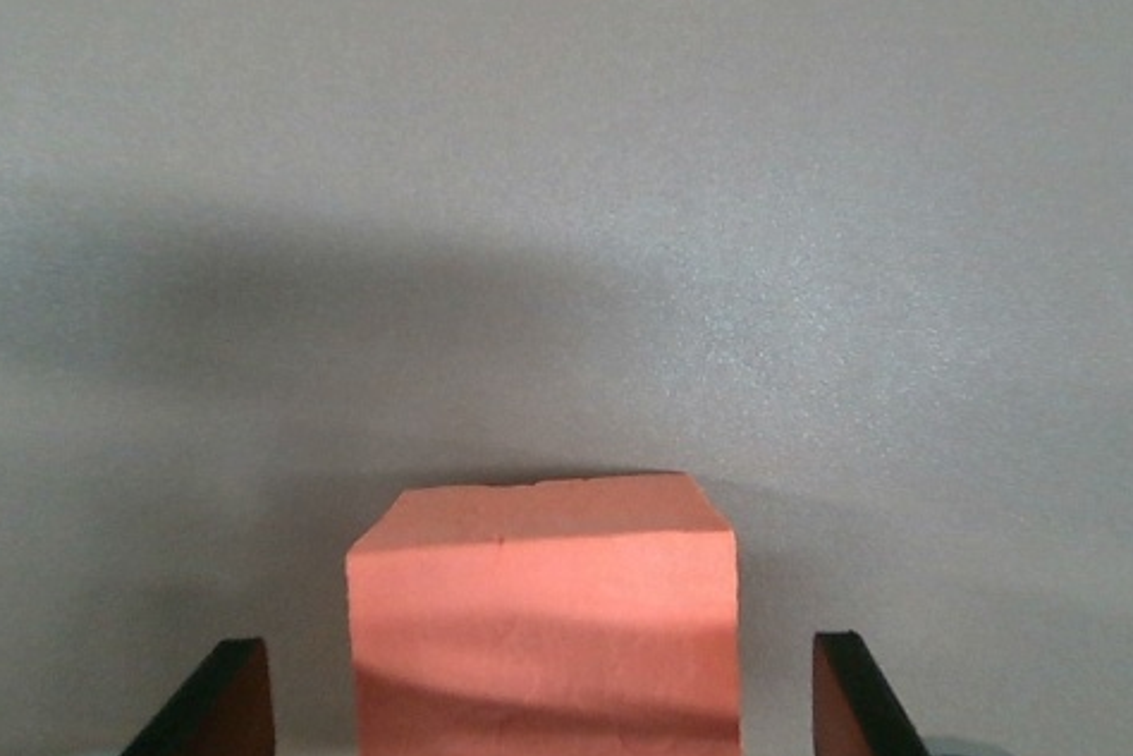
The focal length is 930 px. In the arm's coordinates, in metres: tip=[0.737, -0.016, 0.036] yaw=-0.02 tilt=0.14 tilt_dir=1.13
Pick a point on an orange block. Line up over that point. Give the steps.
Orange block: at (548, 680)
Spot straight below the gripper: (545, 663)
Gap right in the picture ~ 0.001 m
Gap up in the picture ~ 0.007 m
Picture right, in the arm's axes = (cos(yaw), sin(yaw)) = (cos(-0.02), sin(-0.02)) = (1.000, -0.020)
Picture up, in the arm's axes = (-sin(yaw), cos(yaw)) = (0.020, 1.000)
Move = gap right * picture right + gap up * picture up = 0.001 * (1.000, -0.020) + 0.007 * (0.020, 1.000) = (0.001, 0.007) m
Target = tip + move = (0.737, -0.016) + (0.001, 0.007) = (0.738, -0.009) m
Length of the move = sqrt(0.001**2 + 0.007**2) = 0.007 m
Lined up before the move (within 0.02 m)? 0.007 < 0.02, so yes
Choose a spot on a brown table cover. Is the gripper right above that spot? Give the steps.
Brown table cover: at (601, 61)
Spot straight below the gripper: (545, 663)
Gap right in the picture ~ 0.013 m
Gap up in the picture ~ 0.115 m
Picture right, in the arm's axes = (cos(yaw), sin(yaw)) = (cos(-0.02), sin(-0.02)) = (1.000, -0.020)
Picture up, in the arm's axes = (-sin(yaw), cos(yaw)) = (0.020, 1.000)
Move = gap right * picture right + gap up * picture up = 0.013 * (1.000, -0.020) + 0.115 * (0.020, 1.000) = (0.015, 0.115) m
Target = tip + move = (0.737, -0.016) + (0.015, 0.115) = (0.752, 0.099) m
Length of the move = sqrt(0.015**2 + 0.115**2) = 0.116 m
Lined up (within 0.02 m)? 0.116 >= 0.02, so no
